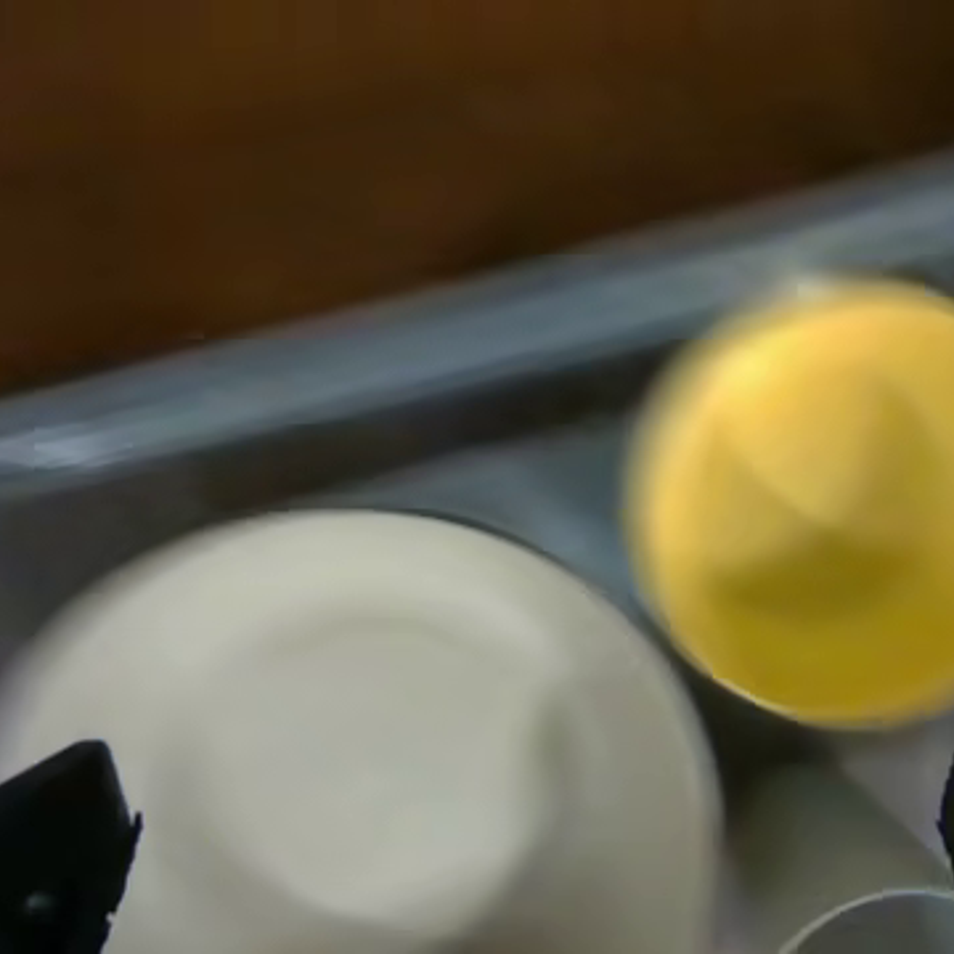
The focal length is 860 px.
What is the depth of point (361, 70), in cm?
28.2
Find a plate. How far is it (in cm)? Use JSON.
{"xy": [361, 730], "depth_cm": 28.2}
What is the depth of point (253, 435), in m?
0.29
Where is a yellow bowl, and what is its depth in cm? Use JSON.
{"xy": [857, 499], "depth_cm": 27.6}
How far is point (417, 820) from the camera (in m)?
0.29
